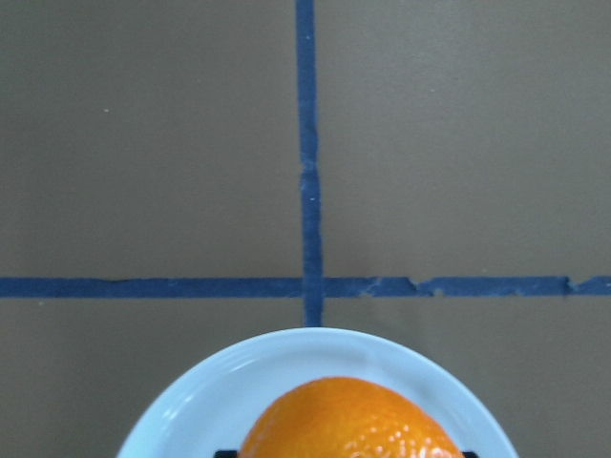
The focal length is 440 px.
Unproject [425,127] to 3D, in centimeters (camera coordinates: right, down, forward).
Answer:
(6.1, -5.2, 22.8)

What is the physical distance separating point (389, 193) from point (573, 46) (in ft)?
0.426

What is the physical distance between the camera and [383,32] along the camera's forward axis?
235 mm

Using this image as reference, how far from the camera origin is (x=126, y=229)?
0.718 ft

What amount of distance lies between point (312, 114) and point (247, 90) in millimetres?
36

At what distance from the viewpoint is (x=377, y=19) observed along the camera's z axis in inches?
9.27

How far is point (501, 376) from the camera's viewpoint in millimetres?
213

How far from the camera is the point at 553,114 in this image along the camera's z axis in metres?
0.231

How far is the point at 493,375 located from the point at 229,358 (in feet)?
0.414

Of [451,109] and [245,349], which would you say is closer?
[245,349]

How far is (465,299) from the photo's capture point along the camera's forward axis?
0.217 meters

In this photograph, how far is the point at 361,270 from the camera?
218 millimetres

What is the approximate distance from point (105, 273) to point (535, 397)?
217 mm

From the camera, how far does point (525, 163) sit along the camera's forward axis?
0.745ft

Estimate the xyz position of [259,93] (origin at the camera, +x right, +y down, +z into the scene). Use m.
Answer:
(-0.025, -0.070, 0.229)

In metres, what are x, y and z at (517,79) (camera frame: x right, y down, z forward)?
(0.111, -0.078, 0.233)

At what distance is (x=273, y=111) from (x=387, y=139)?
0.198ft

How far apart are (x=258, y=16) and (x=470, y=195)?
0.145 m

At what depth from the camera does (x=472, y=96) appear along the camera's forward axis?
0.758 ft

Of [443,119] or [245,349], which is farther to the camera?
[443,119]
